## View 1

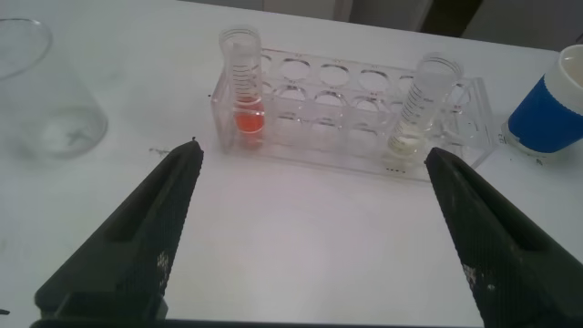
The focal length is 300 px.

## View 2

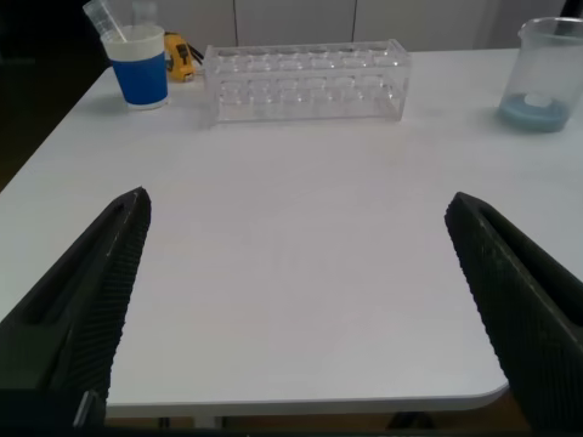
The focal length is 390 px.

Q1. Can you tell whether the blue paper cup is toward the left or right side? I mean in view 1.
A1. right

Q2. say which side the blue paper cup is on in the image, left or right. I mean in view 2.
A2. left

